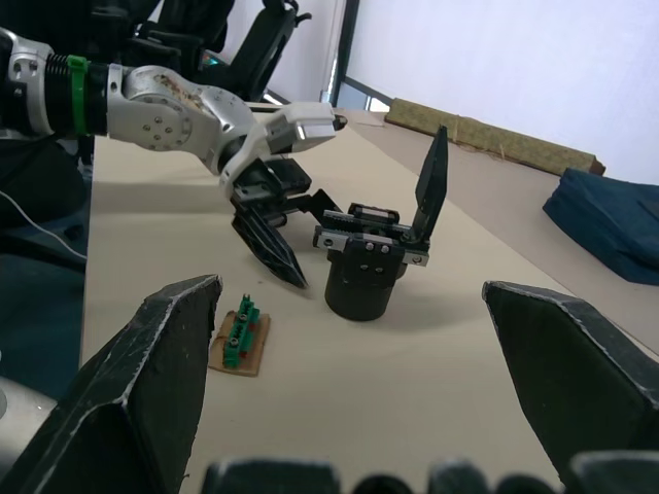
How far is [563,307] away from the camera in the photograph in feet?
0.244

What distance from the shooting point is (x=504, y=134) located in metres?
0.723

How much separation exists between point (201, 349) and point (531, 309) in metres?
0.071

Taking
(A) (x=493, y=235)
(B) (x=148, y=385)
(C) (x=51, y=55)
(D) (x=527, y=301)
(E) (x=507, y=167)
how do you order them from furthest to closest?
(E) (x=507, y=167) → (A) (x=493, y=235) → (C) (x=51, y=55) → (D) (x=527, y=301) → (B) (x=148, y=385)

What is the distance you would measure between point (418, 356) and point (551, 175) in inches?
22.18

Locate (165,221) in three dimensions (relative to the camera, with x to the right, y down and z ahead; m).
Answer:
(-0.146, -0.024, 0.349)

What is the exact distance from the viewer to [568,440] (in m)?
0.073

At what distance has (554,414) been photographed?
0.251 feet

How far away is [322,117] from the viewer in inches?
11.46

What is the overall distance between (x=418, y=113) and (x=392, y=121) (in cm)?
5.0

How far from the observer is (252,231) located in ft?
1.013

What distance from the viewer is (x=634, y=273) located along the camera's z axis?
1.359 feet

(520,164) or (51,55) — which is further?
(520,164)

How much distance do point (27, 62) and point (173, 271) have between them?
17.9 cm

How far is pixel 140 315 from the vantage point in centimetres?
7.3

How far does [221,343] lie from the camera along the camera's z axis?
0.244 metres

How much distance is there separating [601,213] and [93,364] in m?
0.508

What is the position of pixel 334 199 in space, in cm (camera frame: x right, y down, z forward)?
(0.1, -5.5, 44.4)

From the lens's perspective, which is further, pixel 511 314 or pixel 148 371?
pixel 511 314

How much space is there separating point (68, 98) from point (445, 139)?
27.2 centimetres

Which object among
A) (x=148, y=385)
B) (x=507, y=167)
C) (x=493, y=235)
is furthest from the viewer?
(x=507, y=167)

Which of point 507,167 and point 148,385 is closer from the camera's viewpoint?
point 148,385

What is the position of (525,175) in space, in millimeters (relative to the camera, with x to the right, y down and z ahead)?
(317, -122, 666)
